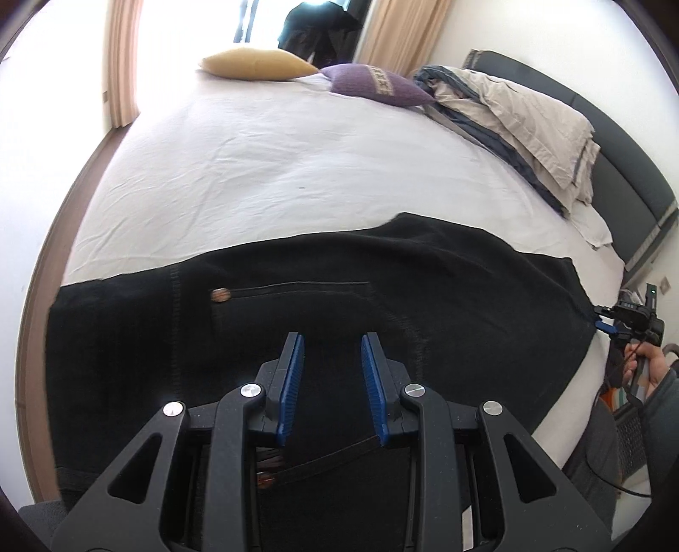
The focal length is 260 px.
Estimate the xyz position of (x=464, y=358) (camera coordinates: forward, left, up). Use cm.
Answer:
(20.5, -11.7, -7.6)

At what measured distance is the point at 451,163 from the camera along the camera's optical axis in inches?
21.96

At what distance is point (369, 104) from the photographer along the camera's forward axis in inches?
29.32

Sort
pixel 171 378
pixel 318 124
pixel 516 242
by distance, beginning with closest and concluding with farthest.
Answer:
pixel 171 378 < pixel 516 242 < pixel 318 124

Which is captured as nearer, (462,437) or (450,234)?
(462,437)

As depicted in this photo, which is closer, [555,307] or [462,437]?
[462,437]

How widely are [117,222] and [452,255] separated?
368 mm

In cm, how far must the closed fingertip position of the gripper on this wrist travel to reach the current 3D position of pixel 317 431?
6.6

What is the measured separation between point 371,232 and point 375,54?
2.339 meters

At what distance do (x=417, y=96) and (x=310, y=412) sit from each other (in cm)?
110.3

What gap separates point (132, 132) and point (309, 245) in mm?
428

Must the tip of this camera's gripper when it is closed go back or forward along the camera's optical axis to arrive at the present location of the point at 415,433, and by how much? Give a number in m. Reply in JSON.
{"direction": "back", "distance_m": 0.069}

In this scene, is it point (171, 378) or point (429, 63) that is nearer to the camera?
point (171, 378)

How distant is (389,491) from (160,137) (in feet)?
1.723

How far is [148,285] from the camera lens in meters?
0.159

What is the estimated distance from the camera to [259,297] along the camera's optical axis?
0.188 m

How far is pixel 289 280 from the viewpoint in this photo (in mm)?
205

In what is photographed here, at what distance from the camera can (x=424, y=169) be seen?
1.535ft

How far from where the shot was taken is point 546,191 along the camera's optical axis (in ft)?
2.533

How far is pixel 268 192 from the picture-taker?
0.947ft

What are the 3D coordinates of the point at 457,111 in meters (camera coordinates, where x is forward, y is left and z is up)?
(0.871, -0.528, 0.690)

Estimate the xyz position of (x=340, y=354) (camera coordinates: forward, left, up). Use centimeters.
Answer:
(17.9, -0.4, -5.8)

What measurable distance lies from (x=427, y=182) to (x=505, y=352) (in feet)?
1.058

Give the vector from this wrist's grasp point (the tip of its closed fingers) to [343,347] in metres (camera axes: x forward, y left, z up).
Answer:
(0.052, -0.007, -0.019)

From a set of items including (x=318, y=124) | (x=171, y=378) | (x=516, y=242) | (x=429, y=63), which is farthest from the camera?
(x=429, y=63)

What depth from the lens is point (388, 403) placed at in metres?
0.072

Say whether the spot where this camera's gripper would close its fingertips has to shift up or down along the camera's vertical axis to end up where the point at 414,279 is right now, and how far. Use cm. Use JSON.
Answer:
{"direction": "up", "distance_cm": 2.8}
